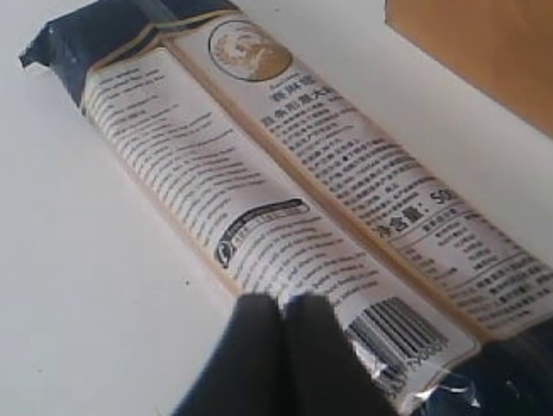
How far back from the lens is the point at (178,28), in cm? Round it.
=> It's about 36 centimetres away.
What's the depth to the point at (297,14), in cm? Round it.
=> Around 40 centimetres.
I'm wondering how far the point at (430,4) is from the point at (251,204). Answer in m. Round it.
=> Roughly 0.13 metres in a straight line.
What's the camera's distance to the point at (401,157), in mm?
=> Maybe 292 millimetres.
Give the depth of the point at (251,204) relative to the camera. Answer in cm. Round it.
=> 28 centimetres, roughly.
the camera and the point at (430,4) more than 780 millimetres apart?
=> no
